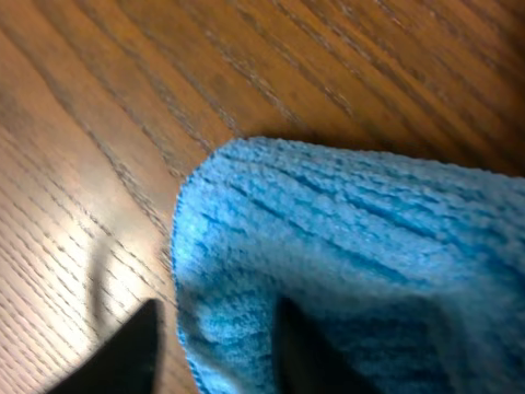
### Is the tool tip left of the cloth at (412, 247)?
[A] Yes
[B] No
A

